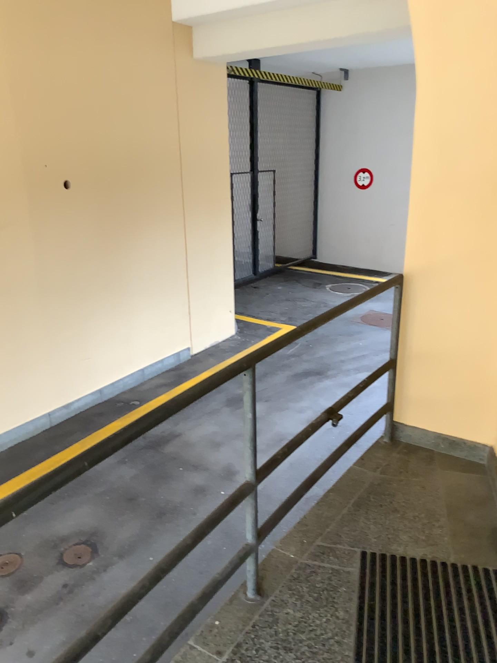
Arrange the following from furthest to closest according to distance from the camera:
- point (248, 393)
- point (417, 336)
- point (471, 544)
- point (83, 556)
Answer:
point (83, 556) > point (417, 336) > point (471, 544) > point (248, 393)

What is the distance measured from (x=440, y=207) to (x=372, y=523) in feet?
4.90

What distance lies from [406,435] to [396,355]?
481 mm

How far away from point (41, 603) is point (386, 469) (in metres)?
2.09

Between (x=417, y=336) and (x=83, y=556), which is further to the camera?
(x=83, y=556)

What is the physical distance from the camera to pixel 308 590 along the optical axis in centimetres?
201

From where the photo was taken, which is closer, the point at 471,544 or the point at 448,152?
the point at 471,544

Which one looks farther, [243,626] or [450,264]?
[450,264]

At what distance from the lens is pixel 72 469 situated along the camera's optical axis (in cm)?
115

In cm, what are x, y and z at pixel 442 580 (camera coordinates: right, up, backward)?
(73, -96, -205)

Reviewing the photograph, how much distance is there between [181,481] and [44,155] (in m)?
3.03

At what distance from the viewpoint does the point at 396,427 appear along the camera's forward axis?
10.2 ft

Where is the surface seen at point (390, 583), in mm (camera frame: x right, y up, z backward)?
(534, -961, -2039)

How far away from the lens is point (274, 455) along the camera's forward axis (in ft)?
6.53

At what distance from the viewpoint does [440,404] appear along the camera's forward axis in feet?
9.58

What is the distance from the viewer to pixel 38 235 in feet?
15.9

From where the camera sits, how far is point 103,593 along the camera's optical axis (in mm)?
3154

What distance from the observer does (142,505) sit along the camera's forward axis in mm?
3951

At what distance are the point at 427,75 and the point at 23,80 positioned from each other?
3.47 m

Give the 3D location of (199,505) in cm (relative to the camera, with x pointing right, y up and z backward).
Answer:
(-35, -131, -397)

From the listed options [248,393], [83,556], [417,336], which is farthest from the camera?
[83,556]

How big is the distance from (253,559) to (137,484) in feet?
7.58

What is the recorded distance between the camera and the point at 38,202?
190 inches
